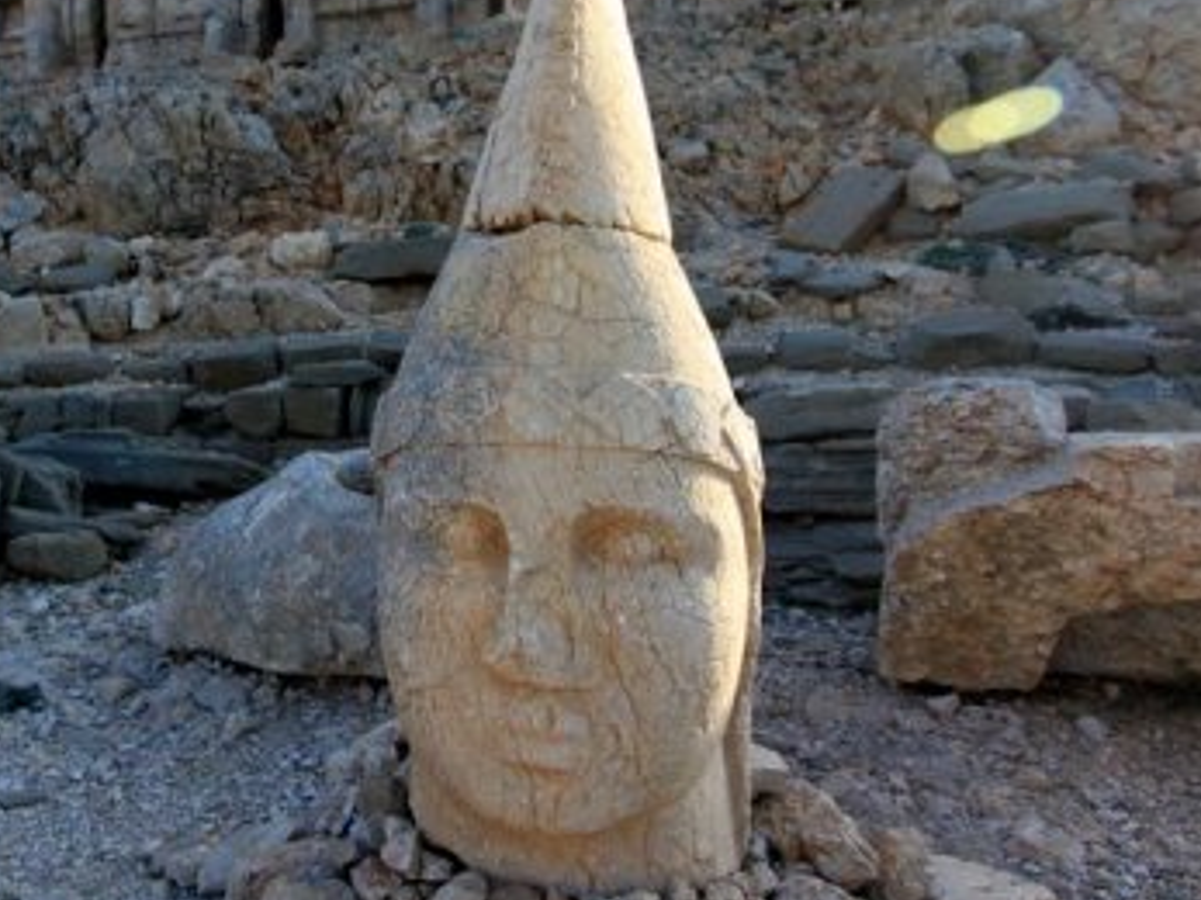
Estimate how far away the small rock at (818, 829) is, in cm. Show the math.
Edges: (770, 790), (868, 887)
Physical span: about 33.4 cm
Span in the image = sqrt((868 - 770)^2 + (887 - 790)^2) = 138 px
Focal length: about 1320 px
Depth = focal length * physical span / span in the image = 1320 * 33.4 / 138 = 319.5 cm
